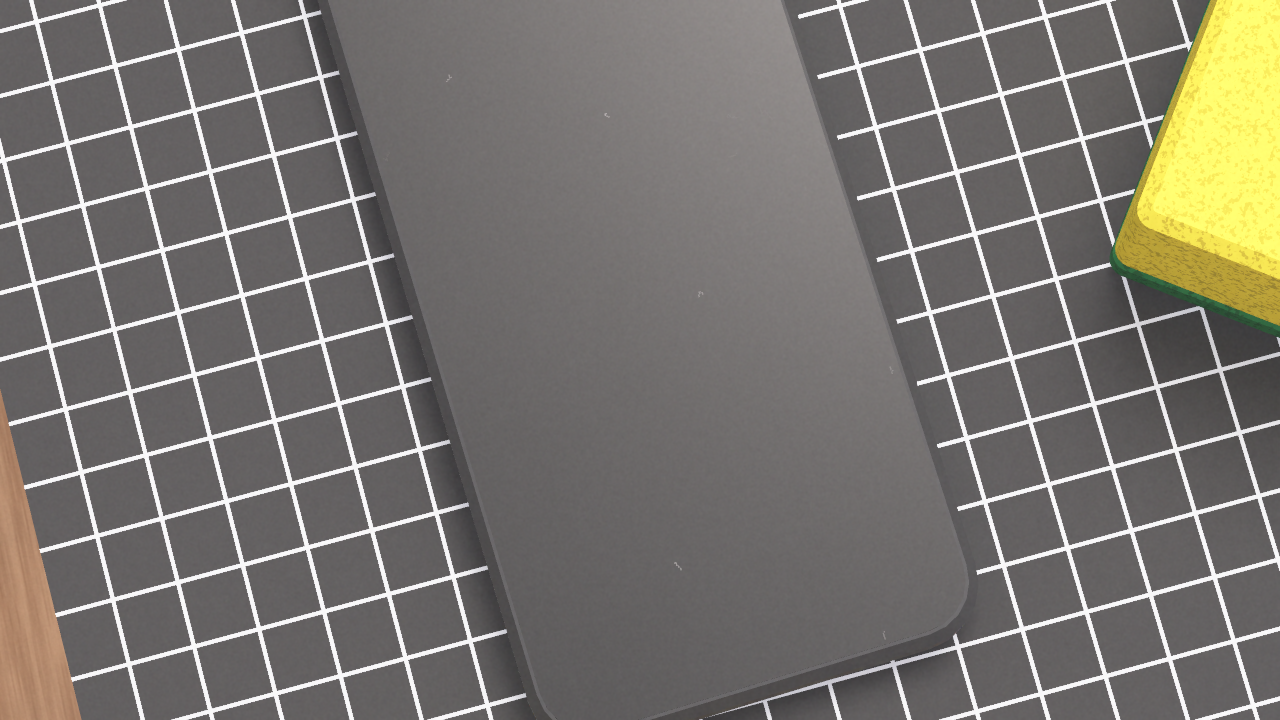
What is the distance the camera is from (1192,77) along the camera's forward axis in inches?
21.70

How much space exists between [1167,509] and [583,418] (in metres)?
0.088

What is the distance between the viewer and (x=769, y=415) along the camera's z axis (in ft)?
1.865

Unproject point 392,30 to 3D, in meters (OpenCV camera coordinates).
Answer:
(-0.037, -0.049, 0.579)

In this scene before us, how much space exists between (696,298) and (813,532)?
3.9cm

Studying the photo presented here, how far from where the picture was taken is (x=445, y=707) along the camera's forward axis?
0.569 meters

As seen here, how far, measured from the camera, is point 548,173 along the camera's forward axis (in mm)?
575

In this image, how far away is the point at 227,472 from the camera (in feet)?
1.886

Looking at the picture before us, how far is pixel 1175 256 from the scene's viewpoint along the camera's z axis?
0.557 meters

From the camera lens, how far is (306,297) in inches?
22.83

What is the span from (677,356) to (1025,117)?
6.6 centimetres

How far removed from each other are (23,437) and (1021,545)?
14.9 centimetres

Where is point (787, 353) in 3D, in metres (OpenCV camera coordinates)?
(0.022, -0.001, 0.570)

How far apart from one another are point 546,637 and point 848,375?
0.193 ft

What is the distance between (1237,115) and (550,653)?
0.125 metres

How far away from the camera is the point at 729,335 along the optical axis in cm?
57.1

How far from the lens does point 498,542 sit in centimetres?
56.5

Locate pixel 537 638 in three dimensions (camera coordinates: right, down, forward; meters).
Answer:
(-0.015, 0.041, 0.562)
